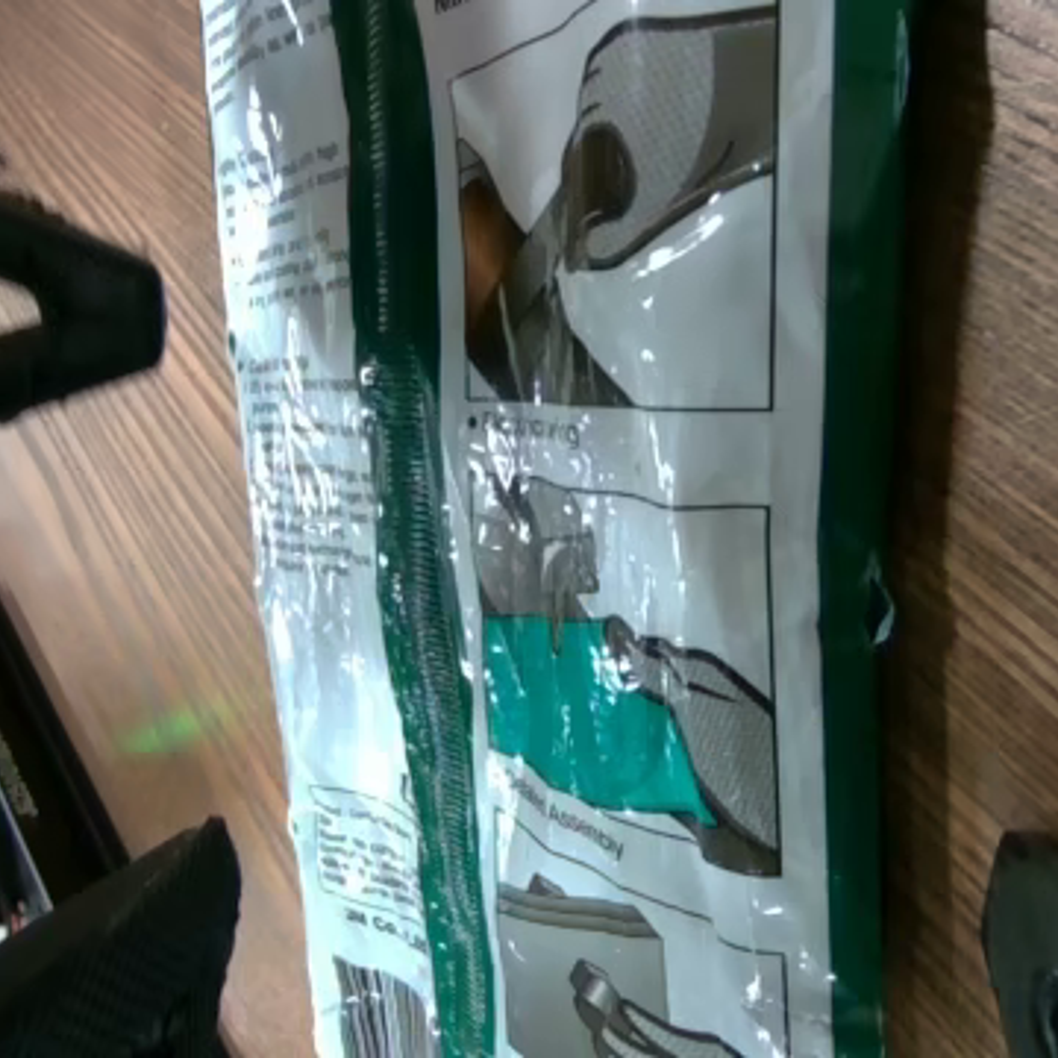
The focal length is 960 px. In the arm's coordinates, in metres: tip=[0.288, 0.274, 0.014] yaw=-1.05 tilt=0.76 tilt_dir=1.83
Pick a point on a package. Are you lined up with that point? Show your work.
Package: at (559, 192)
Where the gripper would land if it went straight down: (701, 819)
Offset right in the image ≈ -0.019 m
Offset up in the image ≈ 0.067 m
Image right, in the arm's axes = (cos(yaw), sin(yaw)) = (cos(-1.05), sin(-1.05)) = (0.498, -0.867)
Image up, in the arm's axes = (-sin(yaw), cos(yaw)) = (0.867, 0.498)
Move = offset right * image right + offset up * image up = -0.019 * (0.498, -0.867) + 0.067 * (0.867, 0.498) = (0.049, 0.050) m
Target = tip + move = (0.288, 0.274) + (0.049, 0.050) = (0.337, 0.324) m
Length of the move = sqrt(0.049^2 + 0.050^2) = 0.070 m
Lined up (within 0.02 m)? 0.070 >= 0.02, so no
